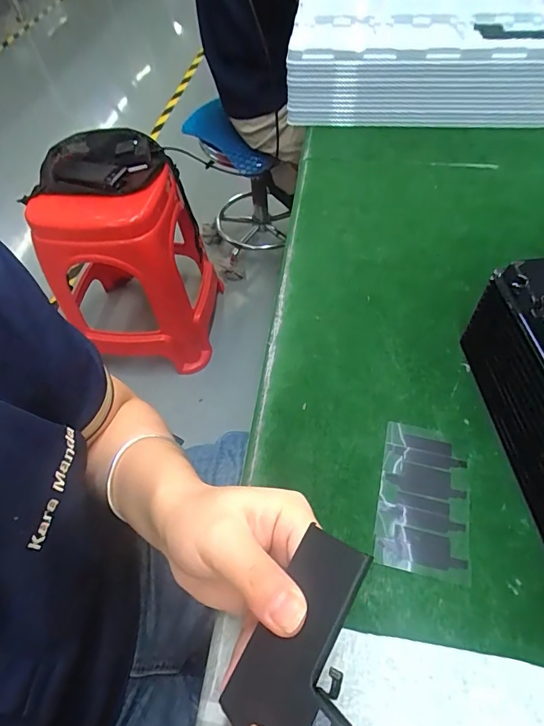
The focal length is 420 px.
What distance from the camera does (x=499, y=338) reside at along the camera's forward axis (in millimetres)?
288

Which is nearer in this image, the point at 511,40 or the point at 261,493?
the point at 261,493

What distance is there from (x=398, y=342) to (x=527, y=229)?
204 millimetres

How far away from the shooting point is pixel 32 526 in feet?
0.777

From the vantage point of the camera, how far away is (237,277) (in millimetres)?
1496

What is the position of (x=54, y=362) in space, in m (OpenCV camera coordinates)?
(-0.139, -0.001, 0.272)

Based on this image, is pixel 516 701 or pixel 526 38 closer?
pixel 516 701

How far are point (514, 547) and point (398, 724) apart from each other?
11.6 cm

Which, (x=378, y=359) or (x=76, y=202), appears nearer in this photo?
(x=378, y=359)

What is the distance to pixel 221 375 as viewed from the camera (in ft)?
5.627

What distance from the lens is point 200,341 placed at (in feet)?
4.038

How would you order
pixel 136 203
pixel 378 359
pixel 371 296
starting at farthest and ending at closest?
pixel 136 203 → pixel 371 296 → pixel 378 359

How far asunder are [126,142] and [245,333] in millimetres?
819

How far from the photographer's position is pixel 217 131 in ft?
3.600

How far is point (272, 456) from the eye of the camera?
29.5 cm

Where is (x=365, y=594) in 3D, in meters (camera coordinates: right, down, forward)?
(0.054, 0.132, 0.243)

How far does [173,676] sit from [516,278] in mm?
476

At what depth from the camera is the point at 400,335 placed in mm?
346

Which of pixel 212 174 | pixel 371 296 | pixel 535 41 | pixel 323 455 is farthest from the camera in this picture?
pixel 212 174

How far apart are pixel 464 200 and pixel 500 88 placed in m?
0.210

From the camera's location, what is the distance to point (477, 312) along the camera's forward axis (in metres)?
0.321

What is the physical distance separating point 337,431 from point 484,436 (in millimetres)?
102

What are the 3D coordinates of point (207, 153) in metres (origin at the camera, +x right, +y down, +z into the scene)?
(-0.180, -0.580, 1.175)
